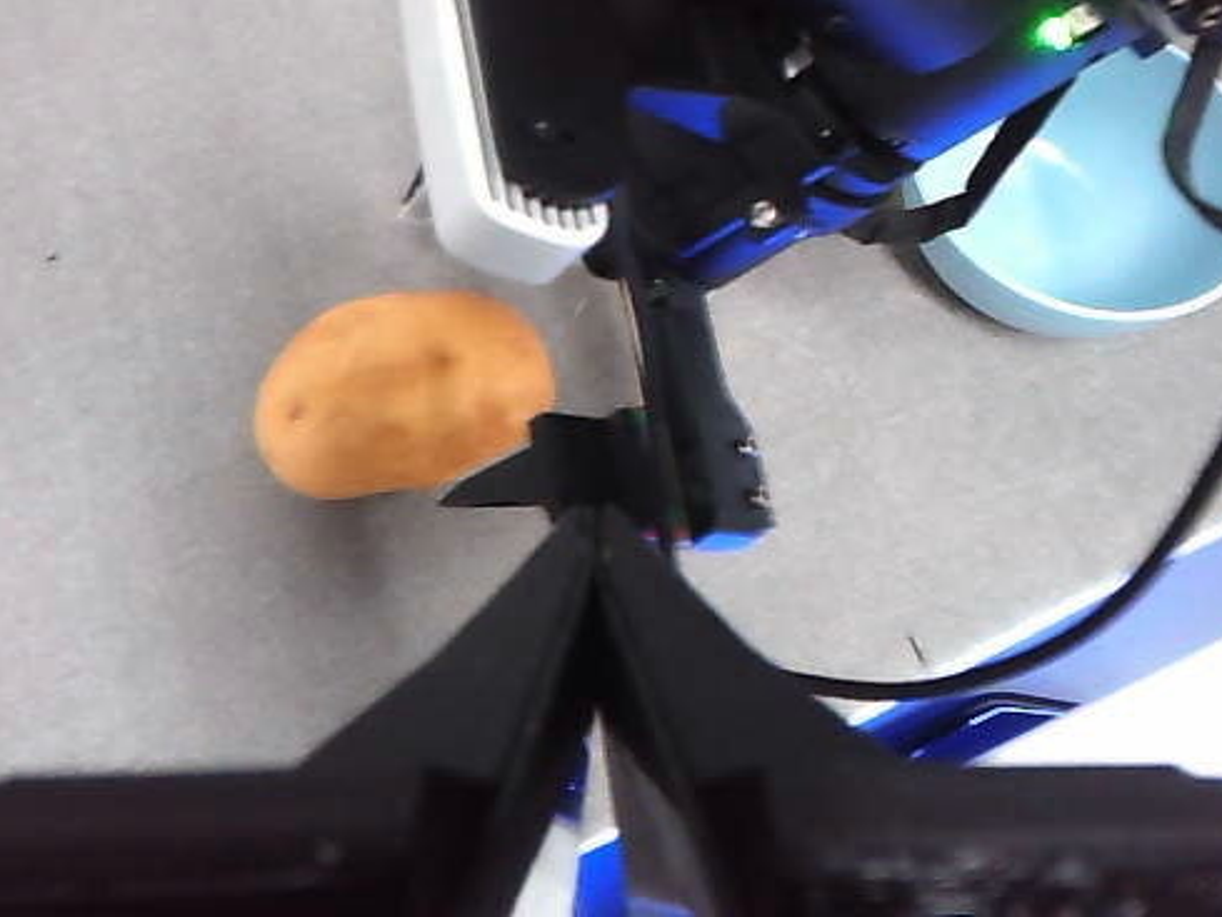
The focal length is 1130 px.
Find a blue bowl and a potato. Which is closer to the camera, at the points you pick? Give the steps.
Blue bowl: at (1083, 248), depth ≈ 42.3 cm
Potato: at (401, 391), depth ≈ 33.3 cm
Compare the depths: 33.3 < 42.3
Closer to the camera: potato
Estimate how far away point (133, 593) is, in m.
0.363
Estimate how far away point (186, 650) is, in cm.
35.7
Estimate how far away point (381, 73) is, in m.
0.449
